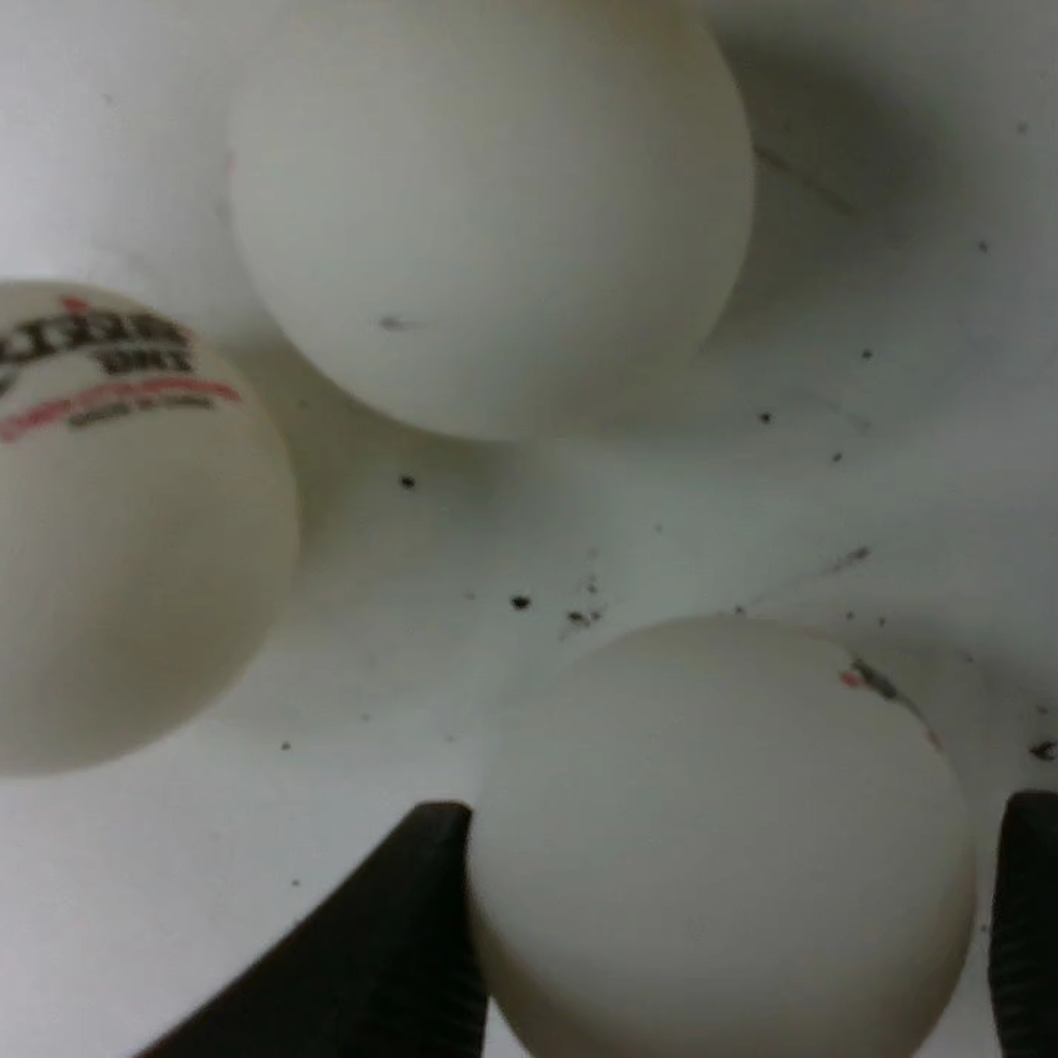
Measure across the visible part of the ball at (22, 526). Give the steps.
Real span ≈ 3.9 cm
Endpoints: (22, 282), (22, 772)
Span in pixels = 772 - 282 = 490 px
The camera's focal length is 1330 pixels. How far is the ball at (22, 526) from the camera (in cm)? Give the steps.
Depth = focal length × real span / span in pixels = 1330 × 3.9 / 490 = 10.6 cm
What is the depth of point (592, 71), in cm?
9.8
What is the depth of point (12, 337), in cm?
10.3
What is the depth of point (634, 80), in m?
0.099
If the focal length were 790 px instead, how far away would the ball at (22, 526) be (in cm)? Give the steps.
Depth = focal length × real span / span in pixels = 790 × 3.9 / 490 = 6.3 cm
